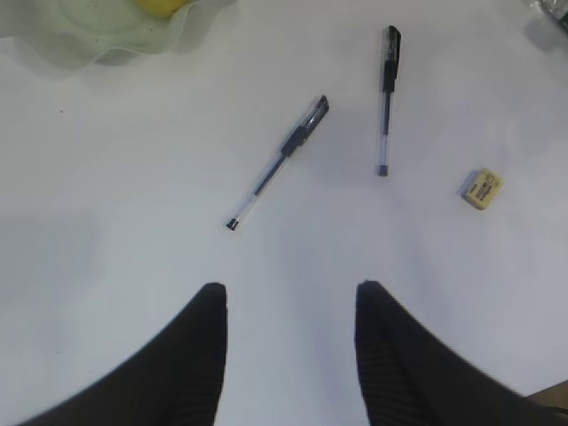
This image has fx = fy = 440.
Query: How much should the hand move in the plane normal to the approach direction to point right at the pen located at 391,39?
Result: Right: 9.9 centimetres; up: 6.4 centimetres
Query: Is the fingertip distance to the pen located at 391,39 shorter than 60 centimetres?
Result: Yep
